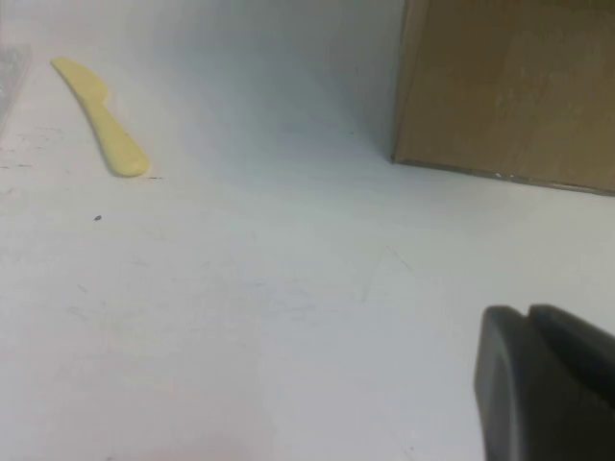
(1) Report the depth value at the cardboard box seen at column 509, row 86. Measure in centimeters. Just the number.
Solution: 32.8
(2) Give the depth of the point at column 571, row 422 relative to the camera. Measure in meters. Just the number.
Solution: 0.072
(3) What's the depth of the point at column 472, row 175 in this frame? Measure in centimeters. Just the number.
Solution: 38.2
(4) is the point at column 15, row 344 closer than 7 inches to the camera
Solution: no
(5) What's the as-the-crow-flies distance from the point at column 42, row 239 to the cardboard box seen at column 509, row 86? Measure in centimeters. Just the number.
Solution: 26.9
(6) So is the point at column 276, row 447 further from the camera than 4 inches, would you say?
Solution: yes
